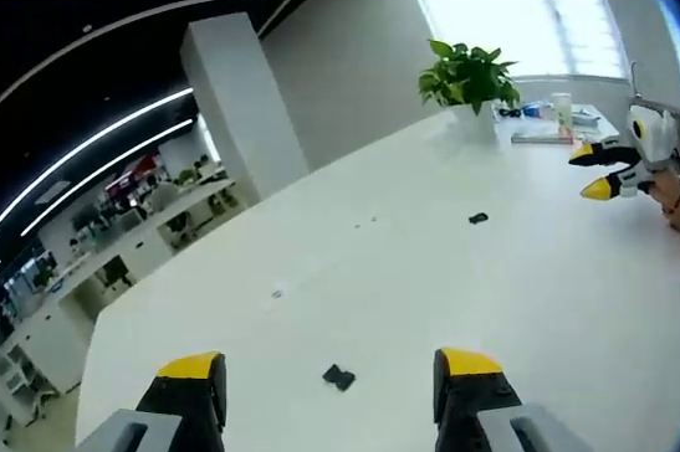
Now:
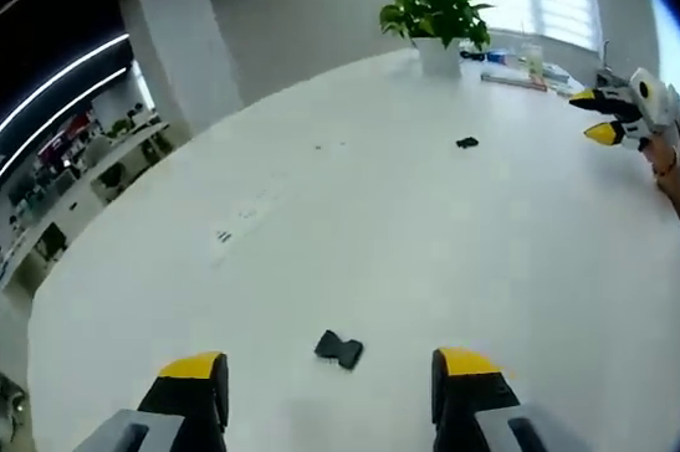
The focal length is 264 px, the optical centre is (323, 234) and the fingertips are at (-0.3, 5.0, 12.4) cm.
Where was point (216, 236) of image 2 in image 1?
[270, 294]
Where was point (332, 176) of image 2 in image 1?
[364, 249]
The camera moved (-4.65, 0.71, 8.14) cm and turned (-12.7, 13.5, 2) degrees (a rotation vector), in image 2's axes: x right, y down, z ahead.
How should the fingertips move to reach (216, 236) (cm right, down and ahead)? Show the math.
In image 1: (270, 294)
Lens distortion: too large to triangulate
Depth by eye: about 29.3 cm
Right of the camera: about -12.6 cm
Down from the camera: about 0.2 cm
Offset = (right, down, depth) - fingertips = (-12.6, 0.2, 29.3) - (-0.3, 5.0, 12.4) = (-12.3, -4.8, 16.9) cm
Between the fingers? no
